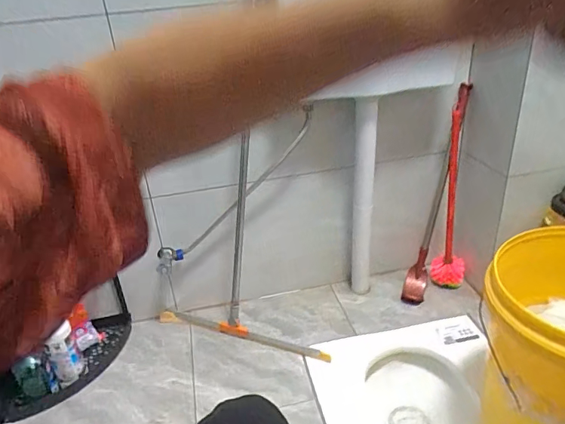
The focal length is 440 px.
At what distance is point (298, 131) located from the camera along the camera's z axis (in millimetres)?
932

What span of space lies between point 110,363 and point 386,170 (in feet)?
2.677

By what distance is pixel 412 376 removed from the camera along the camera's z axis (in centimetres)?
106.4

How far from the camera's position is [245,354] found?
1.063 metres

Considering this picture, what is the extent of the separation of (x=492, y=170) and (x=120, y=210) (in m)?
1.031

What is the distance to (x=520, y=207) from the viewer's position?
105.1 centimetres

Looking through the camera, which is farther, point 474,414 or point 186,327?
point 186,327

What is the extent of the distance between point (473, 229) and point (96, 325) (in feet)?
3.317

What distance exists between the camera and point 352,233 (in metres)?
1.208

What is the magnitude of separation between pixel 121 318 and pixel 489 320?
2.902ft

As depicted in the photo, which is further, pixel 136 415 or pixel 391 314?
pixel 391 314

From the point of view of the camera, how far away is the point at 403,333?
1.089m

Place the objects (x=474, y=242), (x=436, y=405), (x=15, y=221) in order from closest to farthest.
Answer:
(x=15, y=221), (x=436, y=405), (x=474, y=242)

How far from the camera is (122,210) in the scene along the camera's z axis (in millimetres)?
238

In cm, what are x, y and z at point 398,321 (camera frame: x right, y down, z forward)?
(29.3, 27.5, 112.0)

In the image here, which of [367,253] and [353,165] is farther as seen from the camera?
[367,253]

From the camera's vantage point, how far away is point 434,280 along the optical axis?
118.5cm

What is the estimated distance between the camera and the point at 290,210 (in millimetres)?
1121

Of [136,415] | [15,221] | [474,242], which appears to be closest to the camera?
[15,221]

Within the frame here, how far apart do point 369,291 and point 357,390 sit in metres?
0.297

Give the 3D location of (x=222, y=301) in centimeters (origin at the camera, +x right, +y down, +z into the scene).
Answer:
(-16.4, 24.3, 120.7)

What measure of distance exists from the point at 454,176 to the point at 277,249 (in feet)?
1.591

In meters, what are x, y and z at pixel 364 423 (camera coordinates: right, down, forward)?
(0.189, 0.486, 1.021)
